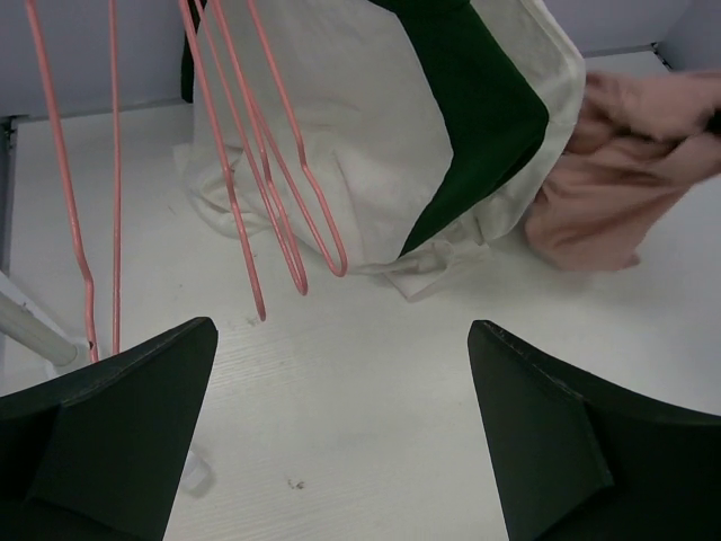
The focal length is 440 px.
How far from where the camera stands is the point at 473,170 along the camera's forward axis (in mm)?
396

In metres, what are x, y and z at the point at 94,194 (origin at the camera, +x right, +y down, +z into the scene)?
(-0.350, -0.111, 0.582)

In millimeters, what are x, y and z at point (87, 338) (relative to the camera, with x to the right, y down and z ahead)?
(-296, 67, 480)

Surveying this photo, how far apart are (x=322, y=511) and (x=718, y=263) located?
62.2 cm

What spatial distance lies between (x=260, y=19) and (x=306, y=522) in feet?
1.68

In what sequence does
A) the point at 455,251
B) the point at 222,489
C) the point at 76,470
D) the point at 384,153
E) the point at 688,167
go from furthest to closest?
the point at 455,251, the point at 384,153, the point at 222,489, the point at 688,167, the point at 76,470

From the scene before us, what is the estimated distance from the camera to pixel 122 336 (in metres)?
0.50

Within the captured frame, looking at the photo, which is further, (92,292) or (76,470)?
(92,292)

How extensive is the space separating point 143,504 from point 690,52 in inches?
43.39

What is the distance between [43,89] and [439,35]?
56.6 cm

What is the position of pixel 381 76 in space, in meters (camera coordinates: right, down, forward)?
(0.024, -0.193, 0.421)

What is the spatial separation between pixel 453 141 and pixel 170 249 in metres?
0.37

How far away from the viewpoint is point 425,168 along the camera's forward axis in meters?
0.46

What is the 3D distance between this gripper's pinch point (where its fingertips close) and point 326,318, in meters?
0.39

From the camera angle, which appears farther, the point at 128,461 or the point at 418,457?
the point at 418,457

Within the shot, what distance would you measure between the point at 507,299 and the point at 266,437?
336 millimetres

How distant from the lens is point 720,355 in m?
0.55

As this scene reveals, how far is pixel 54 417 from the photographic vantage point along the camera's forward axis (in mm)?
72

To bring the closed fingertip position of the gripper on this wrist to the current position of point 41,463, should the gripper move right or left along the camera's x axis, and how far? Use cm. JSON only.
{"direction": "left", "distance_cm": 4.5}

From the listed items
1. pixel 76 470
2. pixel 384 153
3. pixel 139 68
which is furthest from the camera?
pixel 139 68

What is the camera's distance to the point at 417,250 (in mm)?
554

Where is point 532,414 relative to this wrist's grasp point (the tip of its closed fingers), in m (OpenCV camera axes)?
(0.044, 0.013, -0.054)

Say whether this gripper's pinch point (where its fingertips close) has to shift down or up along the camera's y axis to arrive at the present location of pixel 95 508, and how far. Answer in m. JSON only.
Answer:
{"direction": "down", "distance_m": 0.027}

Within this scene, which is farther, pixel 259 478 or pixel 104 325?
pixel 104 325

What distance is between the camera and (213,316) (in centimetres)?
52.2

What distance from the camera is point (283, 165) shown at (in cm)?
53.5

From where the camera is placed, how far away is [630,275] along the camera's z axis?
1.938ft
